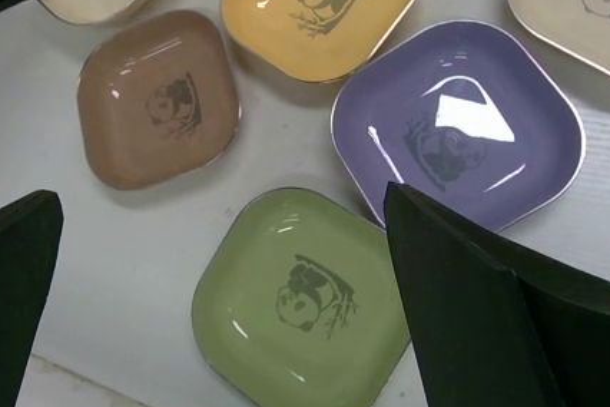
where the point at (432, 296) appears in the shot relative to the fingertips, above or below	Below
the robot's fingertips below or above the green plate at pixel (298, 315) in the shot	Above
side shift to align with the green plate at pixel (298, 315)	Right 5 centimeters
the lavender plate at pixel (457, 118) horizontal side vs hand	Right
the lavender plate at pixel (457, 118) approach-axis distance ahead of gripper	18 centimeters
